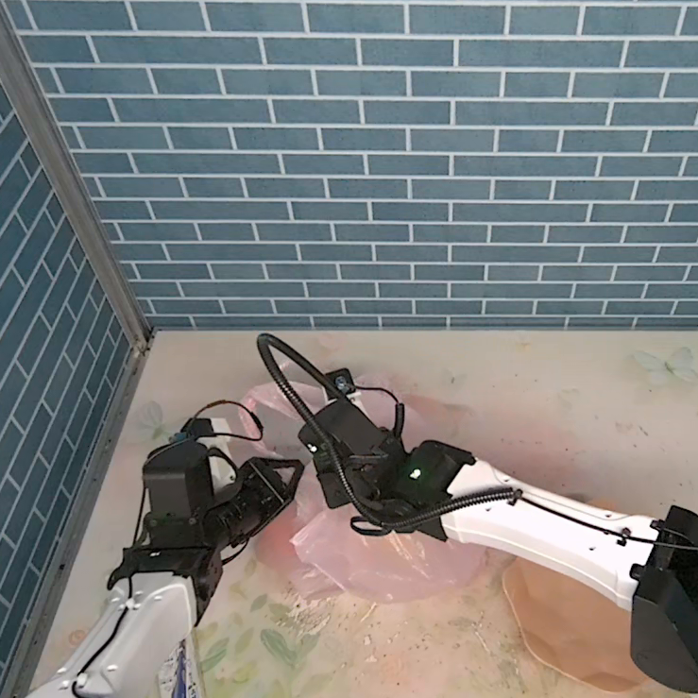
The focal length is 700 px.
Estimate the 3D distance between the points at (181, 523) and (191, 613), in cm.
9.4
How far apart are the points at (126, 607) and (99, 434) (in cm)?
67.7
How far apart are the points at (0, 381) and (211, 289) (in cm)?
39.5
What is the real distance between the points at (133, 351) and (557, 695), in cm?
92.9
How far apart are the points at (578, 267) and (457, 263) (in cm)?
20.4
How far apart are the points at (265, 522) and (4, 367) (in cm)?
42.0
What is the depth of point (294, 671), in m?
0.861
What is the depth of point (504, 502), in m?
0.582
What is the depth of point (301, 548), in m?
0.791
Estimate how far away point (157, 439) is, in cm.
108.6
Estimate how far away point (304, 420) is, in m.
0.627
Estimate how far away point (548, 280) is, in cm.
119.0
